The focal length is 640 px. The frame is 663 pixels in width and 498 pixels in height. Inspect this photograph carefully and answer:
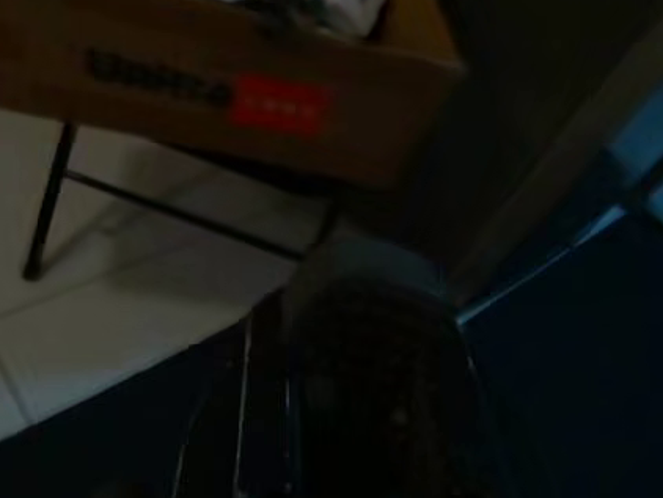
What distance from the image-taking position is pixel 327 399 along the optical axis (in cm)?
8.3

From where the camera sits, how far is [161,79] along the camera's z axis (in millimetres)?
573

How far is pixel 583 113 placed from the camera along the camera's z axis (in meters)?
0.82

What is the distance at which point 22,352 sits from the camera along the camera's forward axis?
842 mm

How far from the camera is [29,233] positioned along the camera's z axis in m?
0.96

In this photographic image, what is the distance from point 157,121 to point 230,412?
58.5cm

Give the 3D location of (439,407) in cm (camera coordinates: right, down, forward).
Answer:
(1.2, 1.8, 7.3)

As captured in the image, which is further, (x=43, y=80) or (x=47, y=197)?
(x=47, y=197)

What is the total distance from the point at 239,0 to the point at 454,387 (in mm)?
652

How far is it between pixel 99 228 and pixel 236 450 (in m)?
1.01

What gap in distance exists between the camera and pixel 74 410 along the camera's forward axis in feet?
2.68

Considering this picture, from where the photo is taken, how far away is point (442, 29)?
2.157ft

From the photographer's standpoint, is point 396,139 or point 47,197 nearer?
point 396,139

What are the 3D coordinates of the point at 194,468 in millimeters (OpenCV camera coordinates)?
(-14, 23, 67)

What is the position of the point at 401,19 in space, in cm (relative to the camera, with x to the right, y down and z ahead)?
(8.3, -27.3, 74.7)

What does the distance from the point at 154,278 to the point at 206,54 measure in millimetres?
508

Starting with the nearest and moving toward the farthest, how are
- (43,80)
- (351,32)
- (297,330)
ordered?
1. (297,330)
2. (43,80)
3. (351,32)

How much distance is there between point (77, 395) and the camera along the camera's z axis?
0.83m

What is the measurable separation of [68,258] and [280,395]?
3.165 ft

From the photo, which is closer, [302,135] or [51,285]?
[302,135]

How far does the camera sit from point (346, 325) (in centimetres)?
8.4

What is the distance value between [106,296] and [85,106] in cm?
41.0

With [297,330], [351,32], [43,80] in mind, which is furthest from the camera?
[351,32]
